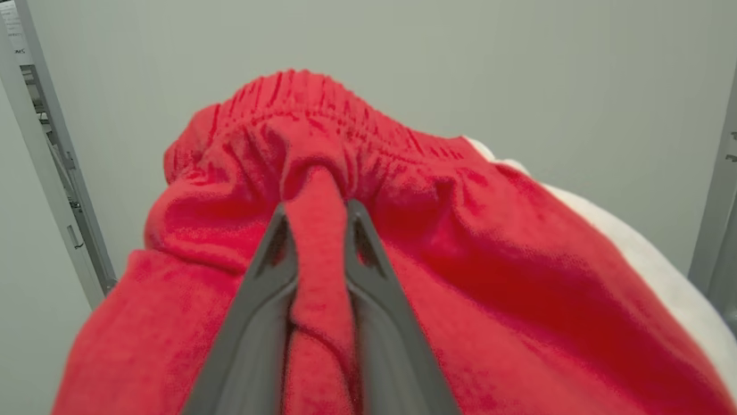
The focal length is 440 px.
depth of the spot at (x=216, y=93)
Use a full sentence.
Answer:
The spot at (x=216, y=93) is at a depth of 62.7 cm.
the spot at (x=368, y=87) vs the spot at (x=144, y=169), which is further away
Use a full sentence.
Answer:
When the spot at (x=368, y=87) and the spot at (x=144, y=169) are compared by camera distance, the farther is the spot at (x=144, y=169).
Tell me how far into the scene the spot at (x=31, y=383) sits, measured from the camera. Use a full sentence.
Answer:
The spot at (x=31, y=383) appears at a camera distance of 45.8 cm.
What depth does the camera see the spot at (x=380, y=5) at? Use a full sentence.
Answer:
The image puts the spot at (x=380, y=5) at a depth of 54.4 cm.
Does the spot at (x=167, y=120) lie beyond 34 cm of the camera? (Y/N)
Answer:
Y
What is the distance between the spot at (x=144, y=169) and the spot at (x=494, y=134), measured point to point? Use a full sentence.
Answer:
Between the spot at (x=144, y=169) and the spot at (x=494, y=134), the distance is 56.4 cm.
